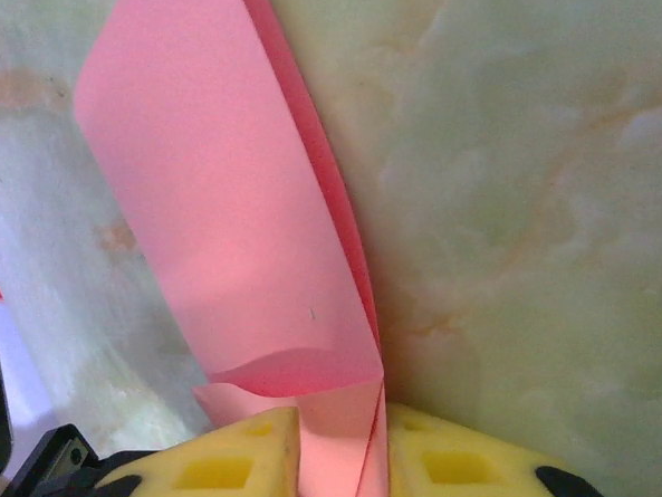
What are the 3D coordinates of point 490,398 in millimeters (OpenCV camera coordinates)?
(28, 26, 75)

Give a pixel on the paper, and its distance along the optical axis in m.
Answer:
[227, 210], 0.111 m

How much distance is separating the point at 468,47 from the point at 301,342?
0.241 feet

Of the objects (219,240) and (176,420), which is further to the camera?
(176,420)

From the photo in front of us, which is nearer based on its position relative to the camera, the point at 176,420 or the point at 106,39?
the point at 106,39

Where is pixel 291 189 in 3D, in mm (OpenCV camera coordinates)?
(-8, -12, 91)

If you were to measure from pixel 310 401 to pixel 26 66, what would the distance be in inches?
7.70

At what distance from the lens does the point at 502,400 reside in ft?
0.241

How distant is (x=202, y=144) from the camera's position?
0.355 ft

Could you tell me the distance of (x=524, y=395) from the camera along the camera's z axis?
2.77 inches

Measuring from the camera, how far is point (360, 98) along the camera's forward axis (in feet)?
0.245

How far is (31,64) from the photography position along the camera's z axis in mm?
186

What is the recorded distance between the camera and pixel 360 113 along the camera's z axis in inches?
2.98

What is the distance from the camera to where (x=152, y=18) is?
10.7 centimetres

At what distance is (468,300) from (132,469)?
0.060 meters

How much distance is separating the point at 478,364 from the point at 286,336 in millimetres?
51

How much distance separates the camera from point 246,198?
0.103 m

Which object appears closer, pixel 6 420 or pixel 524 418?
pixel 524 418
